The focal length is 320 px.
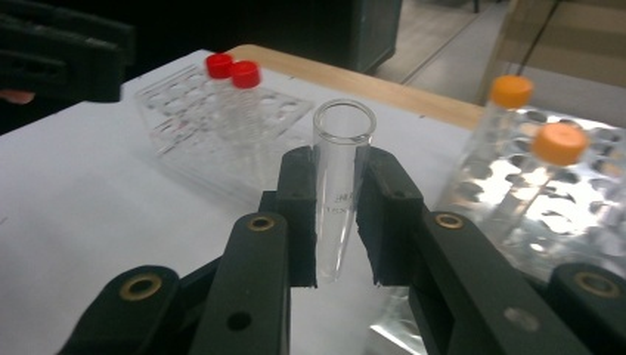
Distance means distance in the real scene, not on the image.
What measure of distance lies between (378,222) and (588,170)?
0.214 m

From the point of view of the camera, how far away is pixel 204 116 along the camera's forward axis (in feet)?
0.921

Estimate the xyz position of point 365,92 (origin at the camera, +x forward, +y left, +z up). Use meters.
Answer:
(0.487, -0.080, 0.128)

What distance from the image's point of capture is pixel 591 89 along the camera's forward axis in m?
1.838

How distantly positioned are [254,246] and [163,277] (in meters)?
0.017

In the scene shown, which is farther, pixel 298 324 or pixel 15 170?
pixel 15 170

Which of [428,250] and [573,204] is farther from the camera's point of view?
[573,204]

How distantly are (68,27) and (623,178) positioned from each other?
35.5 centimetres

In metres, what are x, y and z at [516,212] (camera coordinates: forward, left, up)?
(0.182, -0.116, -0.020)

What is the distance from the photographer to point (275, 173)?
278mm

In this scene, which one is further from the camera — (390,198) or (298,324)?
(298,324)

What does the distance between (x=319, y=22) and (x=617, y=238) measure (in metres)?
1.454

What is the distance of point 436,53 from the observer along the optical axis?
223.8 cm

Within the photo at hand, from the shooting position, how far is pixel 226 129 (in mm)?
265

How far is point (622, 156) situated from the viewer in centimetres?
22.3

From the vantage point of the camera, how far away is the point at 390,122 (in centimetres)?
39.1

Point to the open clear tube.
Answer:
[340, 184]

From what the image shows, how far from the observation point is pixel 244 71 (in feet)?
0.695
